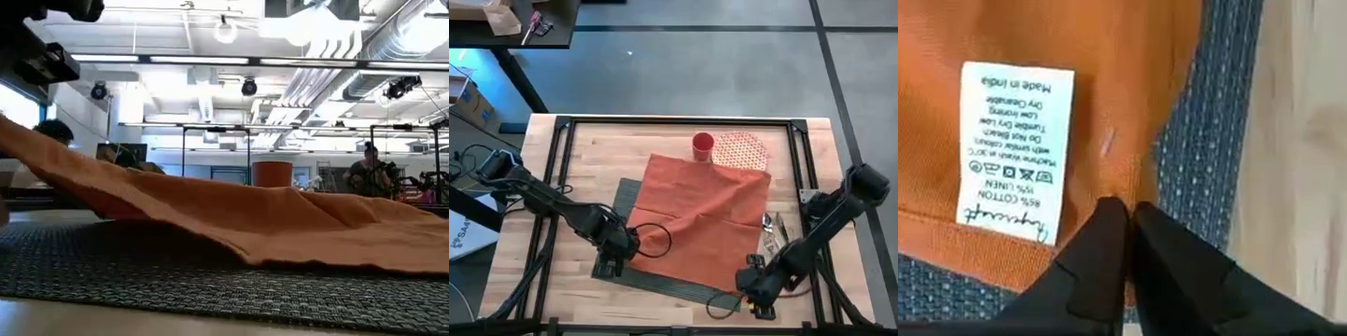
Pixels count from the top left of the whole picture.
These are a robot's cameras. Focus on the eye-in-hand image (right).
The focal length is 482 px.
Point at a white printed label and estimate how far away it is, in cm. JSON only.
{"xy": [1015, 147], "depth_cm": 15.8}
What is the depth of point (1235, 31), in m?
0.194
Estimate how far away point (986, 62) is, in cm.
15.7
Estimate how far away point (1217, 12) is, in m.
0.191
